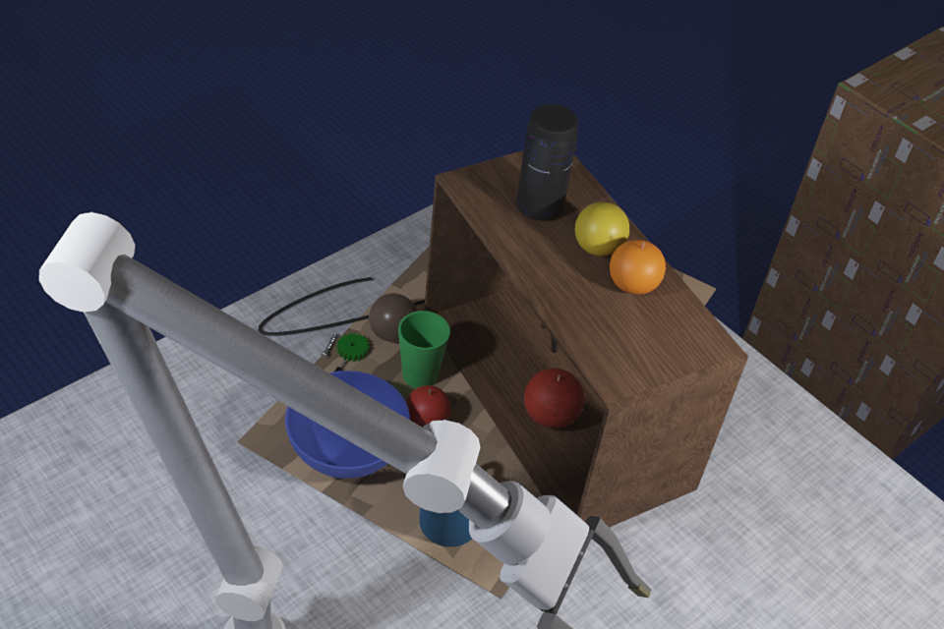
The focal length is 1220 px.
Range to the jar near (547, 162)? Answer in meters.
1.47 m
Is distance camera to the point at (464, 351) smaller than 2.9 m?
Yes
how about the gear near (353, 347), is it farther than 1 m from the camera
Yes
